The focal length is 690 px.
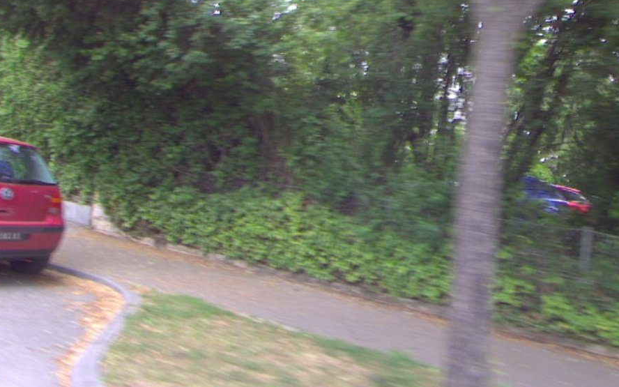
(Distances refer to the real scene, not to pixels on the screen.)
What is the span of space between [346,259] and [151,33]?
12.0 ft

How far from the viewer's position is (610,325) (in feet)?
21.8

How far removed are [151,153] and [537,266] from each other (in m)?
5.75

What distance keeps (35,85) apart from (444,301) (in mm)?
7435

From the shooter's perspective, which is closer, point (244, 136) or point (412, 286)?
point (412, 286)

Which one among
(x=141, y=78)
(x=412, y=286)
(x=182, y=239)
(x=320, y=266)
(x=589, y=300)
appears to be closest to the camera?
(x=589, y=300)

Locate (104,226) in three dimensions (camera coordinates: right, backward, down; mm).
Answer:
(-3190, -11031, 493)

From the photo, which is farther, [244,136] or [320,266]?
[244,136]

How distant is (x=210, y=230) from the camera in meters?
9.64

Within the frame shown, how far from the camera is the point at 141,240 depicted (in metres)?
10.5

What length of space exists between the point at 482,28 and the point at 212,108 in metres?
5.94

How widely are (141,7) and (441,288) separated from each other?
16.2ft

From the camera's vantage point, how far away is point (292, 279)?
8.82 meters

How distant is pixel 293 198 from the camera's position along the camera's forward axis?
8.99m

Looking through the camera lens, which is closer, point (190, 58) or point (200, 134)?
point (190, 58)

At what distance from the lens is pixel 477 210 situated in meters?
4.00

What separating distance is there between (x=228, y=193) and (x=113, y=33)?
256cm

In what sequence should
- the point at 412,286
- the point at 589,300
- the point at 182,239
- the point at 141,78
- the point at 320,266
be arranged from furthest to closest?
the point at 182,239, the point at 141,78, the point at 320,266, the point at 412,286, the point at 589,300

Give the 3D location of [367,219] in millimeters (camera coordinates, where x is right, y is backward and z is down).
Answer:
(721, -8383, 313)

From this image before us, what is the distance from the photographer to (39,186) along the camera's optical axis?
7.07m

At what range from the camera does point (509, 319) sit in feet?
23.6

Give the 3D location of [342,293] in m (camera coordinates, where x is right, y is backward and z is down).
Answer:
(0.41, -8.35, 1.16)

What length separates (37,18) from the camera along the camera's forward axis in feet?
29.7
